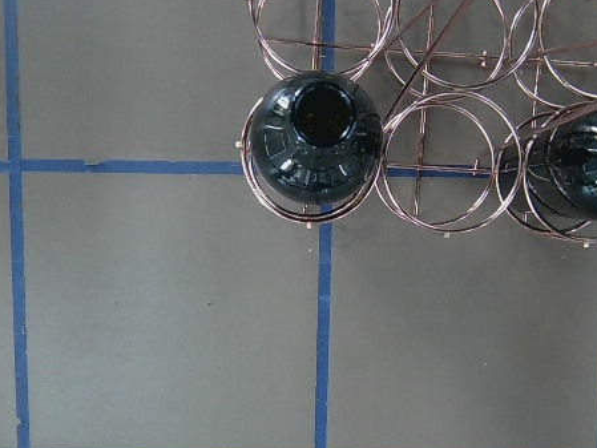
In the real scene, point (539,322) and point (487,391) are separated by 71 mm, point to point.
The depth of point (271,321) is 498 mm.
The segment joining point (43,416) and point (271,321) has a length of 204 mm.
